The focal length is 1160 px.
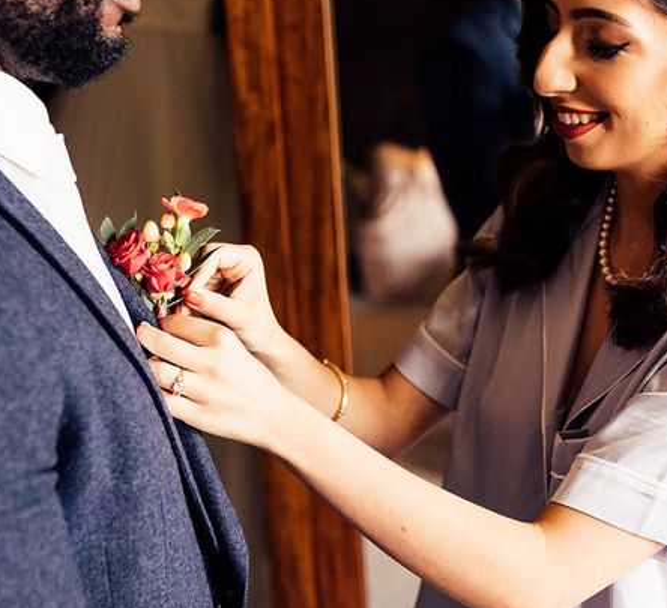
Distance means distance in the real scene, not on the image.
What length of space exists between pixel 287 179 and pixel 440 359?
41 cm

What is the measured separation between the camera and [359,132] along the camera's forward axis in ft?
6.19

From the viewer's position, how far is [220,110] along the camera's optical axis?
6.20ft

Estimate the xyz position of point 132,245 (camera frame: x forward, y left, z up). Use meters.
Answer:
(1.08, 0.19, 0.05)

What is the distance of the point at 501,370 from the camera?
1.46 metres

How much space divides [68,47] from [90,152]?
43.6 inches

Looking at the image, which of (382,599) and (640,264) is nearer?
(640,264)

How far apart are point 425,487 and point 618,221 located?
475 millimetres

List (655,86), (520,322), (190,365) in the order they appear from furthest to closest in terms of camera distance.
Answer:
(520,322), (655,86), (190,365)

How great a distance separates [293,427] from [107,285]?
23 cm

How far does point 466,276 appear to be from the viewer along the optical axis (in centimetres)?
156

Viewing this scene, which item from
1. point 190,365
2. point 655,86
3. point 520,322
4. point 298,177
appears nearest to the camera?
point 190,365

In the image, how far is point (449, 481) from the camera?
1548 mm

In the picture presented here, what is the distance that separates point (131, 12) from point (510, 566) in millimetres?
630

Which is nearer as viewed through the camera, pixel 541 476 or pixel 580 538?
pixel 580 538

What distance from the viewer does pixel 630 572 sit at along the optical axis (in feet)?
4.16

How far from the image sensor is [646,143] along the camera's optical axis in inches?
50.0

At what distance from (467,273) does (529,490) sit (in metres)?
0.31

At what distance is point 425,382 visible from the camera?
1577mm

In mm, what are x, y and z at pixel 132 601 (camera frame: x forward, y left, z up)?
(880, 151, -224)

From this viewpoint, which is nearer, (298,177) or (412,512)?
(412,512)

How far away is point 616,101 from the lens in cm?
124

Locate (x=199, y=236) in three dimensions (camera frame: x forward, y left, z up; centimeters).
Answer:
(115, 13, 7)
